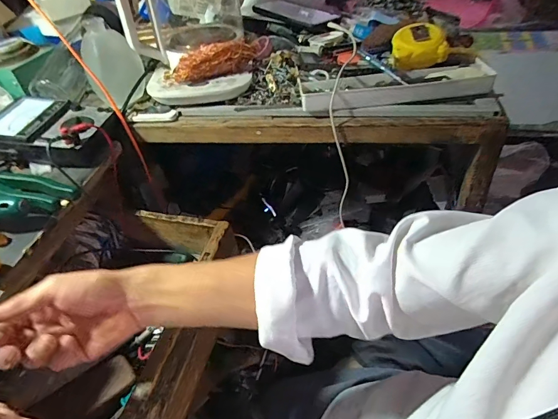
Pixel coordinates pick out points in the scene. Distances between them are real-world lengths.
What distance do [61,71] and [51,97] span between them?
0.328 ft

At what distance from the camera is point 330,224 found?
84.5 cm

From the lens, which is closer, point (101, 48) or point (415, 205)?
point (101, 48)

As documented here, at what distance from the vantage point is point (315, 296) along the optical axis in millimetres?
368

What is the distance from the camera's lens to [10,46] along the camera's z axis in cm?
63.8

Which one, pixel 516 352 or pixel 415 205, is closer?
pixel 516 352

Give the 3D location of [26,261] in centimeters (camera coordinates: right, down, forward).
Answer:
(-29.3, 6.1, 44.0)

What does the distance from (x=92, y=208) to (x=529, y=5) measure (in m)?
2.296

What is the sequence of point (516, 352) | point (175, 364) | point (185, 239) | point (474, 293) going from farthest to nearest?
point (185, 239) > point (175, 364) > point (474, 293) > point (516, 352)

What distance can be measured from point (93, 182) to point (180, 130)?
0.491 feet

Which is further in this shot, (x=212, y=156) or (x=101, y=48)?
(x=212, y=156)

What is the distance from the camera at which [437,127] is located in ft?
1.711

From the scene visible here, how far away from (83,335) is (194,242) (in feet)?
0.787

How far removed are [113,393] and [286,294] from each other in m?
0.279

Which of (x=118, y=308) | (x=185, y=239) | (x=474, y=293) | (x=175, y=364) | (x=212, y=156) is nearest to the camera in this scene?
(x=474, y=293)

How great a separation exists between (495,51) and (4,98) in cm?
194.0

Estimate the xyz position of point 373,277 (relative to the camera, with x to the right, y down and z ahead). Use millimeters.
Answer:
(87, 63, 349)

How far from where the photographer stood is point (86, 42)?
0.572 meters

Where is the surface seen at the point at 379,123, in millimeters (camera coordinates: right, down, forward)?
(141, -121, 536)

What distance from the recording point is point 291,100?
0.578 meters

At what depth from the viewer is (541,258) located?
26.1 cm

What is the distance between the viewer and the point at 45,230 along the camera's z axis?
47.1 centimetres

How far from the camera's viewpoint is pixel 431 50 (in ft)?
1.805
